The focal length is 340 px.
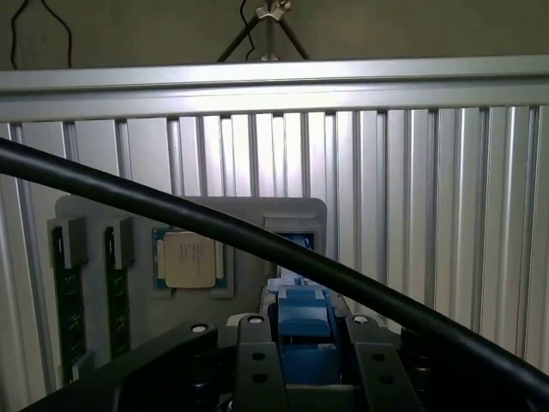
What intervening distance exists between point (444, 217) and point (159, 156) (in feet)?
0.751

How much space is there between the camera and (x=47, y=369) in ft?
0.907

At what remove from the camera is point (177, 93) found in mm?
253

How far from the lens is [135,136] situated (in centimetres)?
25.5

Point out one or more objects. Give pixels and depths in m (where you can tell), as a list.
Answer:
- black cable [257, 245]
- square processor chip [190, 260]: 0.246 m
- blue bracket [304, 320]: 0.109 m

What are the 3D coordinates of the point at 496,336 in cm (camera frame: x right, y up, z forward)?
(18.6, -10.7, 28.0)

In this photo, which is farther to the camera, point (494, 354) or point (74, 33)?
point (74, 33)

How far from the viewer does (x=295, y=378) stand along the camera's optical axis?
4.18 inches

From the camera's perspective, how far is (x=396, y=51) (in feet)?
3.568

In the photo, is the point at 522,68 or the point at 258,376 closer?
the point at 258,376

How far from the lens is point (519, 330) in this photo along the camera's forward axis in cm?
28.1

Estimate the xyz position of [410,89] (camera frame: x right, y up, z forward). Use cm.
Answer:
(10.5, 9.2, 25.7)

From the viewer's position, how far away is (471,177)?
26.5 centimetres

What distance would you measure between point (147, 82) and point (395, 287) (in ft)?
0.815

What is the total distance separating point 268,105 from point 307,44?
943 millimetres

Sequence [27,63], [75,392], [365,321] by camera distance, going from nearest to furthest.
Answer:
[75,392]
[365,321]
[27,63]

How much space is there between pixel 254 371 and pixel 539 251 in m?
0.296

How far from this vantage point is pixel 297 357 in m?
0.105
